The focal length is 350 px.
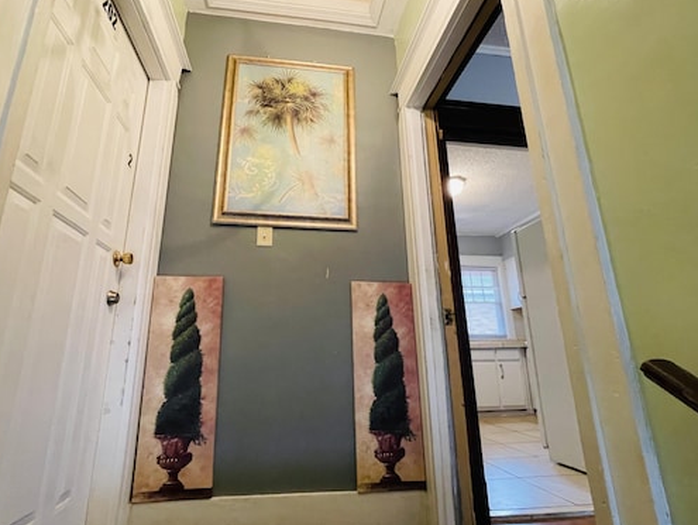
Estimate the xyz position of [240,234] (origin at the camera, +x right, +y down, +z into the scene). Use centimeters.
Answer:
(-53, -13, 166)

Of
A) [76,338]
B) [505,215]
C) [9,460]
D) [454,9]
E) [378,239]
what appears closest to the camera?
[9,460]

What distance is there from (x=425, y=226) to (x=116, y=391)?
58.7 inches

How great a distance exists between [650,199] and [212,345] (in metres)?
1.48

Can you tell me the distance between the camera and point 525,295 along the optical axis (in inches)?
114

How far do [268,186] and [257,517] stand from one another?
143 centimetres

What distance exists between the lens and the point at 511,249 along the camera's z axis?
19.0 feet

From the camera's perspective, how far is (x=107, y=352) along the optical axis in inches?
51.5

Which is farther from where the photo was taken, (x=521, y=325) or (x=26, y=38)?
(x=521, y=325)

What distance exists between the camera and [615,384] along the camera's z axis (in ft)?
2.13

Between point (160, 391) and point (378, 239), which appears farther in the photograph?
point (378, 239)

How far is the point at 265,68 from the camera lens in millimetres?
1900

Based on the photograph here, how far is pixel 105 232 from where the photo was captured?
1.28 m

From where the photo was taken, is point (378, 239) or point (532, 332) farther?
point (532, 332)

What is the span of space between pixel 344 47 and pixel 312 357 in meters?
1.77

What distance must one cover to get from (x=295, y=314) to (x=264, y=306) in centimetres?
15

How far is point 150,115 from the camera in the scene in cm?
160

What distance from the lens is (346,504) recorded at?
144 centimetres

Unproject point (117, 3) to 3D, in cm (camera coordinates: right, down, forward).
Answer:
(-89, -99, 128)

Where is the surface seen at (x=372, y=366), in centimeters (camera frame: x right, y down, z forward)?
(10, 47, 161)

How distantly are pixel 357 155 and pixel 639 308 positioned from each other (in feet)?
4.88

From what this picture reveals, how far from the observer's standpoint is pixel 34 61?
0.72m

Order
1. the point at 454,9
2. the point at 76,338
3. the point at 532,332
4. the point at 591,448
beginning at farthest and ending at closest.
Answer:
the point at 532,332
the point at 454,9
the point at 76,338
the point at 591,448
